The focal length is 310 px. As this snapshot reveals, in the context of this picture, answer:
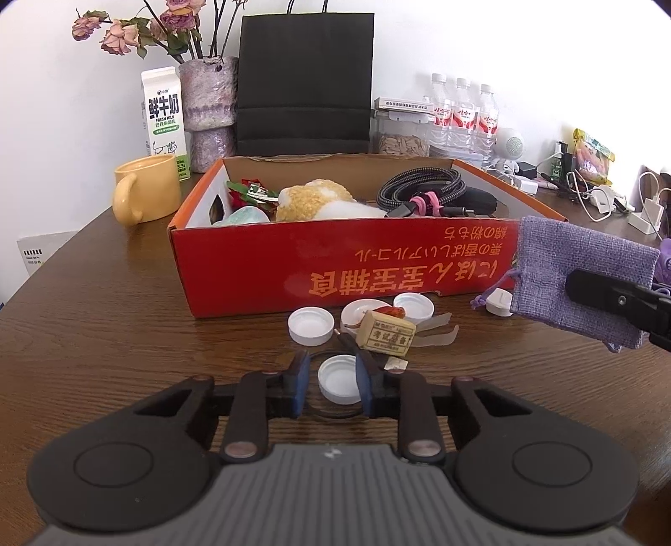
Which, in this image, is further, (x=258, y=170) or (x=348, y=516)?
(x=258, y=170)

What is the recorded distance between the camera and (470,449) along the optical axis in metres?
0.06

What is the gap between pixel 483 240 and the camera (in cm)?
21.7

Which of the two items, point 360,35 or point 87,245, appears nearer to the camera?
point 87,245

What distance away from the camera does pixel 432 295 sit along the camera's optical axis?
0.801ft

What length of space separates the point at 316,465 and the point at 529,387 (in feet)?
0.58

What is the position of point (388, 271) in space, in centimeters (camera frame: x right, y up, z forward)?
(3.9, 0.6, 21.7)

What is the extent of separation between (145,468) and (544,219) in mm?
219

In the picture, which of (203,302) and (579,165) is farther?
(579,165)

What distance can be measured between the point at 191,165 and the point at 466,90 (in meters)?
0.63

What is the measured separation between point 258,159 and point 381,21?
18.92 inches

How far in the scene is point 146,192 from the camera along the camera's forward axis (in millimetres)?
346

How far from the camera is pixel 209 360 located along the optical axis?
0.18 metres

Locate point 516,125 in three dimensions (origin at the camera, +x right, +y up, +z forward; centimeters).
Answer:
(46.9, 39.8, 63.5)

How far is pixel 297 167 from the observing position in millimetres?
380

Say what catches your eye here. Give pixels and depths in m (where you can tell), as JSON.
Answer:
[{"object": "white bottle cap", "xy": [338, 380], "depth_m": 0.165}, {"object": "red cardboard box", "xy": [378, 269], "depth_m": 0.214}, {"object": "thin black ring", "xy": [331, 416]}, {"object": "tan labelled block", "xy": [386, 336], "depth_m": 0.180}, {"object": "yellow mug", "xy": [147, 189], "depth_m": 0.345}]

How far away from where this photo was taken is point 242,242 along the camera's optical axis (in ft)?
0.60

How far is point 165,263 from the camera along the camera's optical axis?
27.8cm
